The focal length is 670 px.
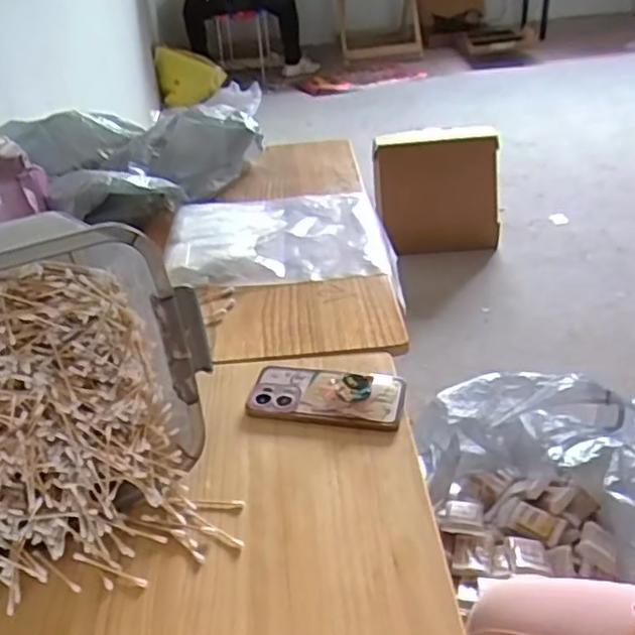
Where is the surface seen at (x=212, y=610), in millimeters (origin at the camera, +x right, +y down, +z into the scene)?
(-82, 227, 519)

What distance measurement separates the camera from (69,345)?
61.3 cm

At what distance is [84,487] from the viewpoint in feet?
1.91

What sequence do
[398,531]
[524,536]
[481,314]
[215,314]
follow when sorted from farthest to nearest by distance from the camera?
[481,314], [524,536], [215,314], [398,531]

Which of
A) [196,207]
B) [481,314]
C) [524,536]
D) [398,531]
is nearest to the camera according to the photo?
[398,531]

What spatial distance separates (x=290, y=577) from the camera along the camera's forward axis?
541 mm

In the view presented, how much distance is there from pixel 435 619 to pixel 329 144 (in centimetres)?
107.6

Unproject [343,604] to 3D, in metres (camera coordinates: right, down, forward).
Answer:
(0.020, 0.223, 0.520)

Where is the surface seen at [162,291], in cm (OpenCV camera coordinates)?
(-13.2, -2.2, 57.0)

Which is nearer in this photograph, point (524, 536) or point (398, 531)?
point (398, 531)

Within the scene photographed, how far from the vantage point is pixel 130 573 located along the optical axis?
554 mm

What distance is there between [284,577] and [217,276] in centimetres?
51.6

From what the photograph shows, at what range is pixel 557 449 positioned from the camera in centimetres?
104.0

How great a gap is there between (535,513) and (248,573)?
637mm

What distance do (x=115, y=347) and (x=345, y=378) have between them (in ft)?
0.79

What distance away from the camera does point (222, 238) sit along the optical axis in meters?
1.04

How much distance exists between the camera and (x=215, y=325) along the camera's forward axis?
2.857 ft

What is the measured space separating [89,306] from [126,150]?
672 millimetres

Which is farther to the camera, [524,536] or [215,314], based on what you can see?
[524,536]

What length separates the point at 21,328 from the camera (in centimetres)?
59.9

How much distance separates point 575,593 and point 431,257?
1.59m

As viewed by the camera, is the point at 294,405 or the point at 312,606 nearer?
the point at 312,606

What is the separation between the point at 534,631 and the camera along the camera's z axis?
489mm
